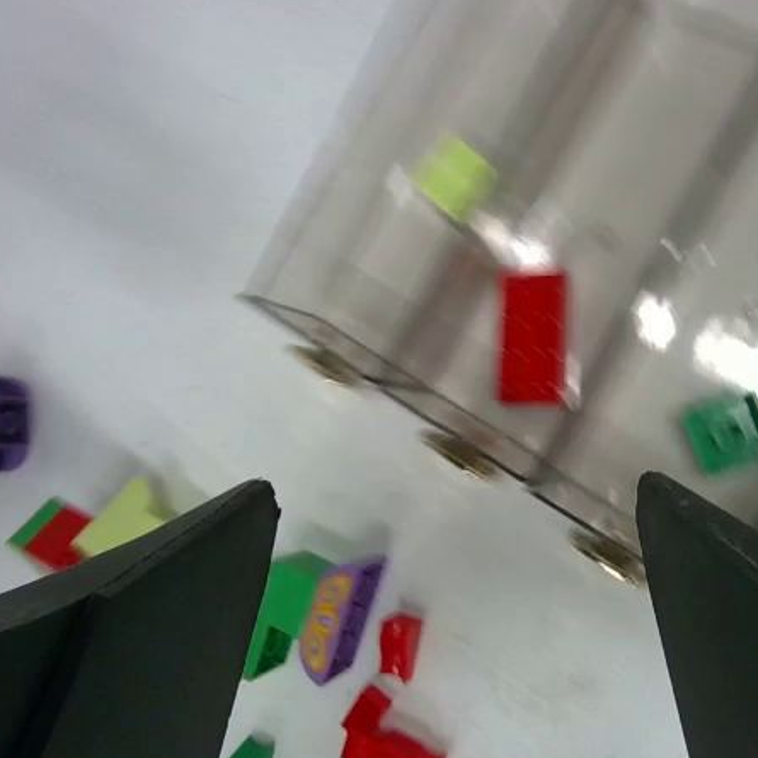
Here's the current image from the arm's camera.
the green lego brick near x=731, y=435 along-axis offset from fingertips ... 94 millimeters
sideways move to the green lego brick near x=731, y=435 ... right: 114 millimeters
